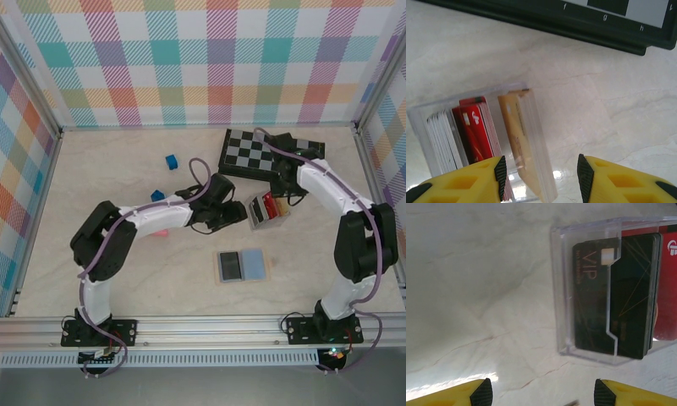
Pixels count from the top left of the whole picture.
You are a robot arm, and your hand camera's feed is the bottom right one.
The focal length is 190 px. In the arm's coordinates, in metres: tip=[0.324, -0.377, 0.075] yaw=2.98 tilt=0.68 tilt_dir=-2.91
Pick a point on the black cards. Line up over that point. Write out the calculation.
Black cards: pixel (616, 294)
Where the gripper would land: (498, 354)
Error right in the image ≈ 0.073 m
Error up in the image ≈ 0.041 m
Image right, in the arm's axes = (cos(yaw), sin(yaw)) = (cos(2.98), sin(2.98)) = (-0.987, 0.161)
Image up, in the arm's axes = (-sin(yaw), cos(yaw)) = (-0.161, -0.987)
Move = error right · image right + error up · image up = 0.073 · (-0.987, 0.161) + 0.041 · (-0.161, -0.987) = (-0.079, -0.029) m
Goal = tip + move = (0.324, -0.377) + (-0.079, -0.029) = (0.245, -0.406) m
Length of the move = √((-0.079)² + (-0.029)²) = 0.084 m
Lined up before the move (within 0.02 m)? 0.084 ≥ 0.02, so no
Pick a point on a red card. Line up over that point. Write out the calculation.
Red card: pixel (676, 284)
Where the gripper would land: (498, 354)
Error right in the image ≈ 0.120 m
Error up in the image ≈ 0.048 m
Image right, in the arm's axes = (cos(yaw), sin(yaw)) = (cos(2.98), sin(2.98)) = (-0.987, 0.161)
Image up, in the arm's axes = (-sin(yaw), cos(yaw)) = (-0.161, -0.987)
Move = error right · image right + error up · image up = 0.120 · (-0.987, 0.161) + 0.048 · (-0.161, -0.987) = (-0.126, -0.028) m
Goal = tip + move = (0.324, -0.377) + (-0.126, -0.028) = (0.198, -0.405) m
Length of the move = √((-0.126)² + (-0.028)²) = 0.129 m
Lined up before the move (within 0.02 m)? 0.129 ≥ 0.02, so no
